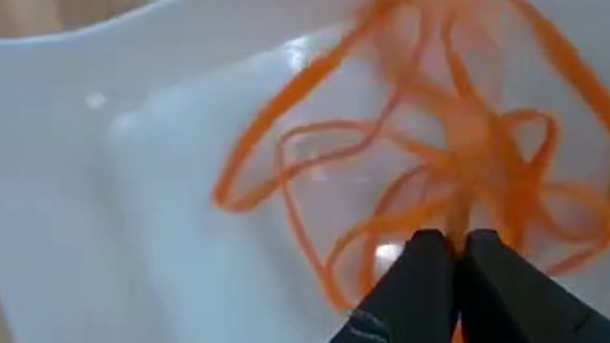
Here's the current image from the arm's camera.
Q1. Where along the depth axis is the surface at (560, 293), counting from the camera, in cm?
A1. 7.8 centimeters.

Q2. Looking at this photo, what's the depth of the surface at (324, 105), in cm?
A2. 19.0 centimeters.

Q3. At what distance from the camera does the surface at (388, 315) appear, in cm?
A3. 7.4 centimeters.

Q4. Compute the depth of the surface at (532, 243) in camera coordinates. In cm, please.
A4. 17.4 centimeters.

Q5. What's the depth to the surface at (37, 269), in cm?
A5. 21.1 centimeters.

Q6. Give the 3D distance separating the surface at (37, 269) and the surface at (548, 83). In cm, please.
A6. 16.1 centimeters.

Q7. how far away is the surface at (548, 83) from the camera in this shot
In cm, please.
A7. 17.5 centimeters.

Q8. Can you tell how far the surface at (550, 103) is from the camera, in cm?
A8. 17.5 centimeters.

